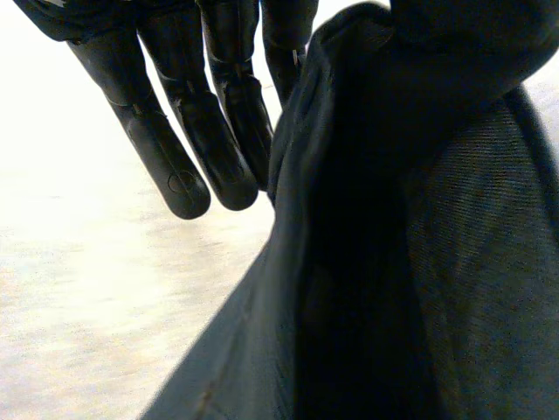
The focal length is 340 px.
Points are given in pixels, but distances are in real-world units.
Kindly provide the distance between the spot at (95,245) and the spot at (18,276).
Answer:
Estimated: 10.1 cm.
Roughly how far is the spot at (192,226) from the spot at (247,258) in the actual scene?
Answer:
Roughly 11.0 cm.
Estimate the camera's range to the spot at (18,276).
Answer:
Looks like 46.5 cm.
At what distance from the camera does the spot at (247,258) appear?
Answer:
The depth is 60.5 cm.
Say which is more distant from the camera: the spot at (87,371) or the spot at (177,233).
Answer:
The spot at (177,233) sits farther back.
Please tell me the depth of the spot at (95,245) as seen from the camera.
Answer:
About 51.2 cm.
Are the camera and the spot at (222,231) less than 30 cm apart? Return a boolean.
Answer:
false
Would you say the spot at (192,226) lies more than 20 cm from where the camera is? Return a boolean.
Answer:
true
